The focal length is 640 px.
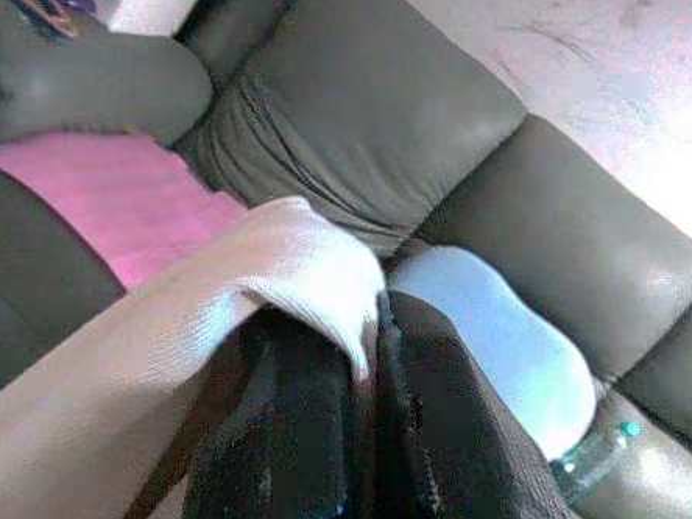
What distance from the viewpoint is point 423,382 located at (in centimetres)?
6.7

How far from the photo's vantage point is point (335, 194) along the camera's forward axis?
4.185 feet

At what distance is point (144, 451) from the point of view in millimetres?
81

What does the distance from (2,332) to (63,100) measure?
1.174 ft

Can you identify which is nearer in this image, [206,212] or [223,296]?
[223,296]

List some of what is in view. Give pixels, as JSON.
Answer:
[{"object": "plastic bottle", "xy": [594, 452]}]

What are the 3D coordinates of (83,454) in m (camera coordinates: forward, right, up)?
(0.080, -0.035, -0.026)

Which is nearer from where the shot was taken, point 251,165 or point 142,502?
point 142,502

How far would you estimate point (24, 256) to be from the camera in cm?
84.0

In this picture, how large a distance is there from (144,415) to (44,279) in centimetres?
85.7

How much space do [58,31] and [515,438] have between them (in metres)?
0.999

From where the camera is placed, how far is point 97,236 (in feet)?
2.689

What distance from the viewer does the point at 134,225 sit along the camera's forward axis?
35.12 inches

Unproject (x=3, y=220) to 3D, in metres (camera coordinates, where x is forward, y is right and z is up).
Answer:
(0.833, -0.470, 0.054)

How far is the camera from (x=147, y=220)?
92.1cm

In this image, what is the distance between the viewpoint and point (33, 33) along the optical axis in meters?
0.874

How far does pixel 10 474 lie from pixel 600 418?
130.1 cm

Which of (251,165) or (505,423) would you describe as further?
(251,165)
